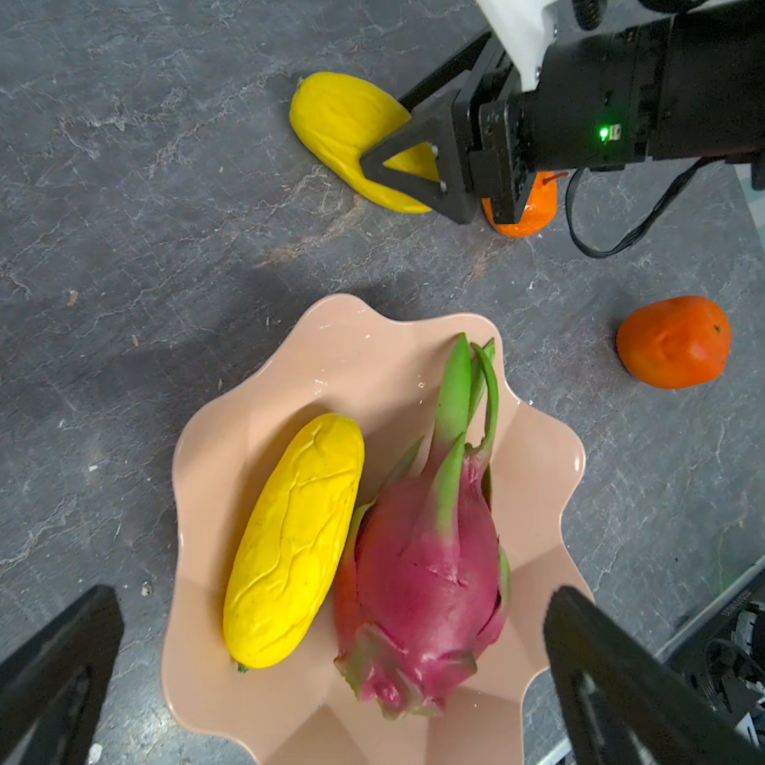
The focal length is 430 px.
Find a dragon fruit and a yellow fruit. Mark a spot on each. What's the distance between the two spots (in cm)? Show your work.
Dragon fruit: pixel (422, 577), depth ≈ 20.3 cm
Yellow fruit: pixel (291, 548), depth ≈ 20.7 cm
Gap in the image plane ≈ 6.4 cm
Depth gap = 20.7 − 20.3 = 0.4 cm
Distance = √(gap in the image plane² + depth gap²) = √(6.4² + 0.4²) = 6.4 cm
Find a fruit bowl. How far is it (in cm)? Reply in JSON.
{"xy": [358, 364], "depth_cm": 25.9}
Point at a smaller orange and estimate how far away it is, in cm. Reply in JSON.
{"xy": [673, 338], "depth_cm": 34.6}
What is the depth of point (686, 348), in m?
0.340
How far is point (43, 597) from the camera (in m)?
0.220
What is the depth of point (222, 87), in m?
0.297
